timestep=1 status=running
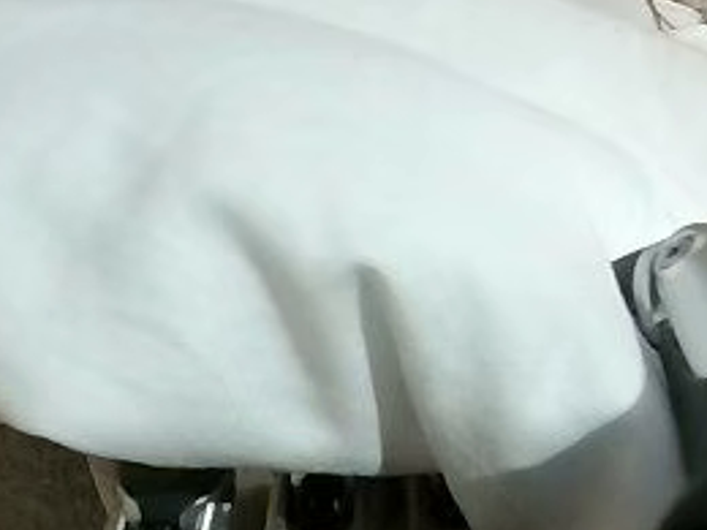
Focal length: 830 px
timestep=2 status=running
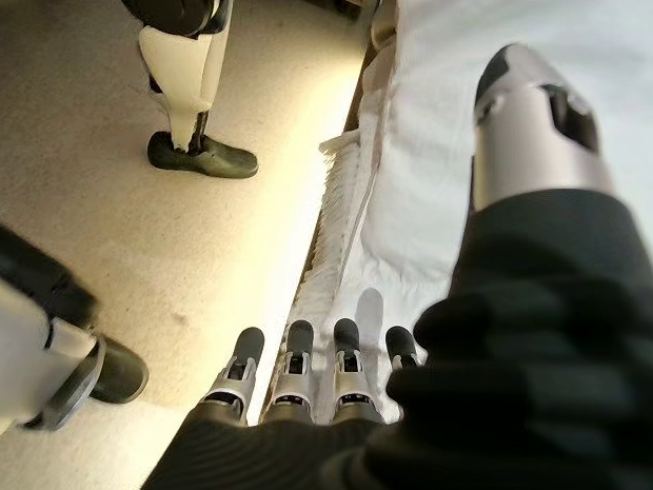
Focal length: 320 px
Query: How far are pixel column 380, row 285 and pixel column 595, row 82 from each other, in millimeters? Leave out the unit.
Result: 163
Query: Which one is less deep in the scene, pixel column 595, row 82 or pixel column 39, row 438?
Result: pixel column 595, row 82
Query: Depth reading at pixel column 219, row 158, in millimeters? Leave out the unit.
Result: 539
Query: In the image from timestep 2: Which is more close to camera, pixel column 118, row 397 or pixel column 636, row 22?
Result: pixel column 636, row 22
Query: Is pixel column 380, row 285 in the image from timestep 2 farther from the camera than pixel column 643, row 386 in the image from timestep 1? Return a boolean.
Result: true
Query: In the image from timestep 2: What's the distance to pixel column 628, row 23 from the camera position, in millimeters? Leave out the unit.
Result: 190
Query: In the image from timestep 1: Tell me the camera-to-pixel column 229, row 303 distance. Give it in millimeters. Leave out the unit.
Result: 90
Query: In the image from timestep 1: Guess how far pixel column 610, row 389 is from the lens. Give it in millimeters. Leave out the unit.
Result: 82
